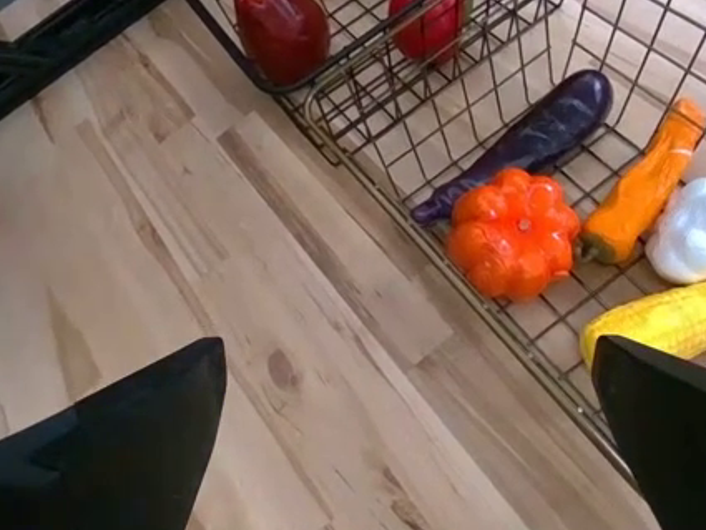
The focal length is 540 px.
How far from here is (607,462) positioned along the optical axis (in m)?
0.31

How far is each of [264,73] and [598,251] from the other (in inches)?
12.29

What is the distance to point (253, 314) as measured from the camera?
412 mm

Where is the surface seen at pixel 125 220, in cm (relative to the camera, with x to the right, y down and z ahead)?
(-20.4, -4.0, 48.8)

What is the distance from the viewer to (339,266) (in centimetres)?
40.9

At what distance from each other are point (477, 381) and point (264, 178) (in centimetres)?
24.6

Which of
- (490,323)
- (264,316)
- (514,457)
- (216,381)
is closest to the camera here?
(216,381)

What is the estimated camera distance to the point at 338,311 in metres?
0.39

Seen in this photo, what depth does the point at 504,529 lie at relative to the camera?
30.8 cm

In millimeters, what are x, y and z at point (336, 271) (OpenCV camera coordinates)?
(-12, 5, 407)

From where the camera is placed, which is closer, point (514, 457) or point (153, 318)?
point (514, 457)

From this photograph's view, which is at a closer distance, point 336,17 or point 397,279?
point 397,279

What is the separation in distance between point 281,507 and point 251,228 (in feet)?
0.70

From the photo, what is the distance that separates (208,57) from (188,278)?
246mm

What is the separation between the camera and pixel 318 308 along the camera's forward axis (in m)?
0.40

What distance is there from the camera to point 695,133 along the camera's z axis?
0.35 m

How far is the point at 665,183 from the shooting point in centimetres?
33.2

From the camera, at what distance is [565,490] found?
307 millimetres

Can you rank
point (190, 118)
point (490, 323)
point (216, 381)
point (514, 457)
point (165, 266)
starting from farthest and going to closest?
point (190, 118) → point (165, 266) → point (490, 323) → point (514, 457) → point (216, 381)

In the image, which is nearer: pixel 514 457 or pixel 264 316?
pixel 514 457

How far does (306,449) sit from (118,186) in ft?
1.01

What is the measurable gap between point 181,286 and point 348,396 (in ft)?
0.56

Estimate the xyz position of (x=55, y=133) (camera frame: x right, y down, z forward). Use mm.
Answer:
(-309, -136, 565)
